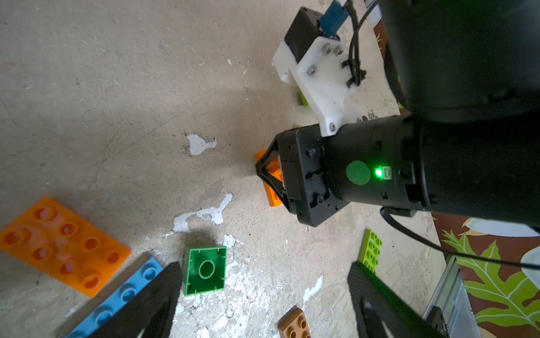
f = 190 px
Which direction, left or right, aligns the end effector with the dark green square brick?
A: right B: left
B
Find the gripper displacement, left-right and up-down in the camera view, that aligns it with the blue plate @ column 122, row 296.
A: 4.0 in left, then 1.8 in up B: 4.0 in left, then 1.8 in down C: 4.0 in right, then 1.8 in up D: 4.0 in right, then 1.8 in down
B
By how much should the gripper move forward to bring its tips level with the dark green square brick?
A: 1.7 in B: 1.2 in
A
